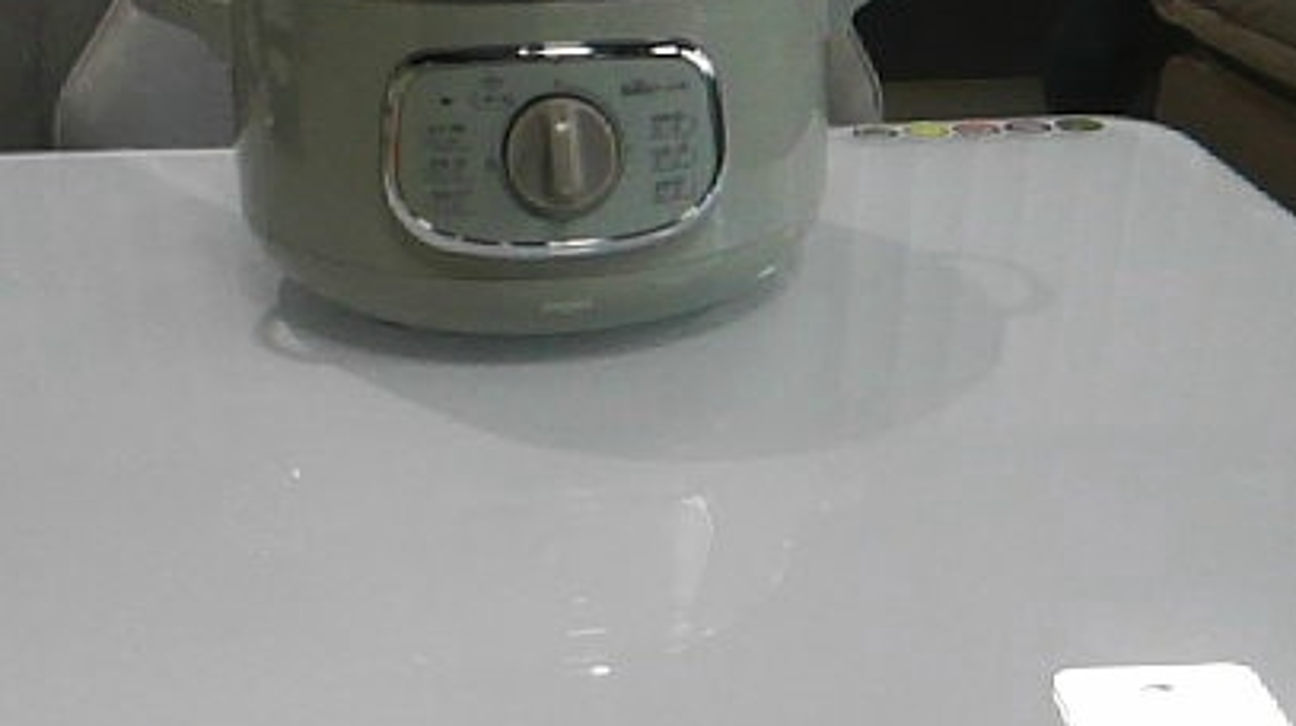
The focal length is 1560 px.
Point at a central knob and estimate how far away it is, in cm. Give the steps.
Location: (558, 138)
Endpoints: (562, 97), (562, 218)
Apparent size = 218 - 97 = 121 px
Real size ≈ 4.1 cm
Depth = focal length × real size / apparent size = 1560 × 4.1 / 121 = 52.9 cm
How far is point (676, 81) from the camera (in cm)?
54.9
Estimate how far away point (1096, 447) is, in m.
0.539
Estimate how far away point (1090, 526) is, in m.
0.492
